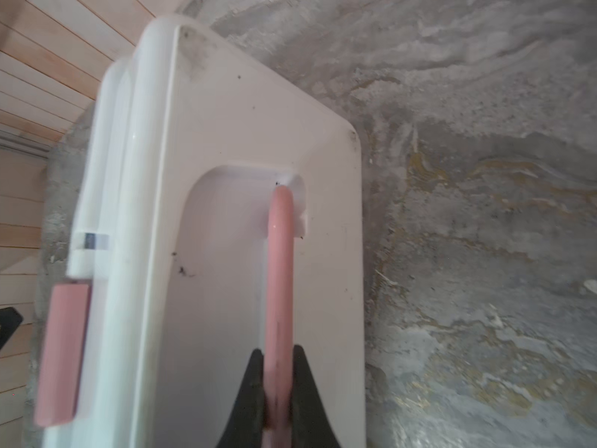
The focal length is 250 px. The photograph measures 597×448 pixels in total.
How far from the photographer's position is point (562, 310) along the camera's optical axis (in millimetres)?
156

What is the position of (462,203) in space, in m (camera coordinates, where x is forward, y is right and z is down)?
(0.182, 0.108, -0.013)

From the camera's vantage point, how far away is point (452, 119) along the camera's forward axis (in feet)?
0.626

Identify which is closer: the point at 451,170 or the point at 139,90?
the point at 139,90

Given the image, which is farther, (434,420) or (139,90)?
(434,420)

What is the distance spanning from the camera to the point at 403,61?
0.212 meters

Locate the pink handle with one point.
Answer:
(280,271)

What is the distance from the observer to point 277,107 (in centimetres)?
11.6

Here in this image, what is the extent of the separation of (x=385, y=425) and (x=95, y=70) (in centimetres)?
72.5

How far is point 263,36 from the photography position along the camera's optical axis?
288mm

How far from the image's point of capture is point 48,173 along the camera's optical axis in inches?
23.99

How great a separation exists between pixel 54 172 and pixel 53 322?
760 mm

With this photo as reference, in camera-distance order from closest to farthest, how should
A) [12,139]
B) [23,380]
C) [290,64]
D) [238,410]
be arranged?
[238,410], [290,64], [23,380], [12,139]

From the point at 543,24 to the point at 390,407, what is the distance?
0.254 metres

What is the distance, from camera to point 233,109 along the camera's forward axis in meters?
0.097

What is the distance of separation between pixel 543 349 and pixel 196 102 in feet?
0.701

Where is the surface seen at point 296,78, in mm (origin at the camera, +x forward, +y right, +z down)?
(258, -4, -141)

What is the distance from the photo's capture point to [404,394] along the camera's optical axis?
0.183 metres
